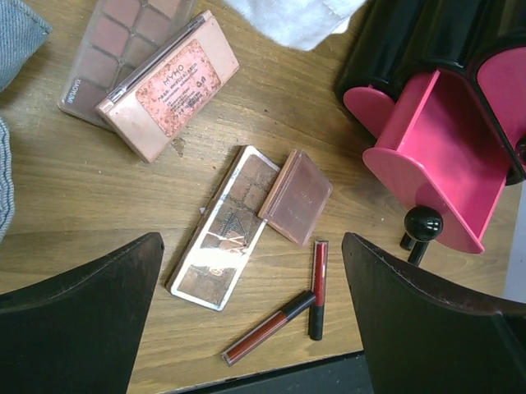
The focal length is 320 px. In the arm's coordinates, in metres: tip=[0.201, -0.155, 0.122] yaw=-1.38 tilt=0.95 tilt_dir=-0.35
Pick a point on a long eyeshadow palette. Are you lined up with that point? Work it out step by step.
Long eyeshadow palette: pixel (126, 30)
Where the gripper would land if it went straight down: (170, 214)
Gap right in the image ≈ -0.028 m
Gap up in the image ≈ 0.123 m
Image right, in the arm's axes = (cos(yaw), sin(yaw)) = (cos(-1.38), sin(-1.38)) = (0.190, -0.982)
Image up, in the arm's axes = (-sin(yaw), cos(yaw)) = (0.982, 0.190)
Move = gap right * image right + gap up * image up = -0.028 * (0.190, -0.982) + 0.123 * (0.982, 0.190) = (0.115, 0.051) m
New position = tip + move = (0.201, -0.155) + (0.115, 0.051) = (0.316, -0.104) m
Distance to move = sqrt(0.115^2 + 0.051^2) = 0.126 m
Lined up (within 0.02 m)? 0.126 >= 0.02, so no
